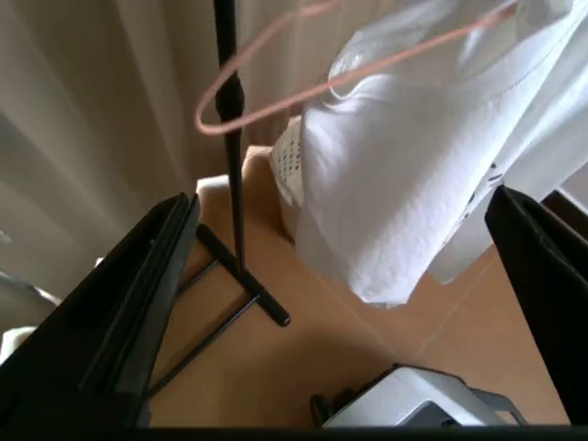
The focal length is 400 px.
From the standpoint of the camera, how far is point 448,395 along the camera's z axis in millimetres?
888

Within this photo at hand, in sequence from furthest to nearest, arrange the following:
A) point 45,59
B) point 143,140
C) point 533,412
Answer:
point 533,412
point 143,140
point 45,59

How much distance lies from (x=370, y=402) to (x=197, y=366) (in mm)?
496

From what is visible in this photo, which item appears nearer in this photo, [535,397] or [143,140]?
[143,140]

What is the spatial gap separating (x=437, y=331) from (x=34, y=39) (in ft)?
3.874

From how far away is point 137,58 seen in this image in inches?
26.14

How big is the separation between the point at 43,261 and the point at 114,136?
0.350 metres

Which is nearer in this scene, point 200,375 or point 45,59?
point 45,59

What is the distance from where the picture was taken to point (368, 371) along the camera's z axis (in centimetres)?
112.9

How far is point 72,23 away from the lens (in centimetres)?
54.3

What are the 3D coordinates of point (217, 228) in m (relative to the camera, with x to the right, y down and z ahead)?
(-0.244, 0.026, 1.282)

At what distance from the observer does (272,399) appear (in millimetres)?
1078

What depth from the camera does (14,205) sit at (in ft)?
2.338

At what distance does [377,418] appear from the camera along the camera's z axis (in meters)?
0.860

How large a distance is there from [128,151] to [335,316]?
0.733 m

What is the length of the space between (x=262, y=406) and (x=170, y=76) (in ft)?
2.796

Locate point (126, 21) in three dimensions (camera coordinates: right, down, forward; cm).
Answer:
(-24.9, -29.8, 59.7)

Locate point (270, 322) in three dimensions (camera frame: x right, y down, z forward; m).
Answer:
(-0.069, 0.304, 1.172)

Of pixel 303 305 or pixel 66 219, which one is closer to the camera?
pixel 66 219

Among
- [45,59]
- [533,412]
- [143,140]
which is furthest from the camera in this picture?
[533,412]

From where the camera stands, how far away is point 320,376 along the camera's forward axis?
3.653 ft

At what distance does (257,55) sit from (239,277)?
0.635m

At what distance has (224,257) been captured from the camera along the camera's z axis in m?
1.226
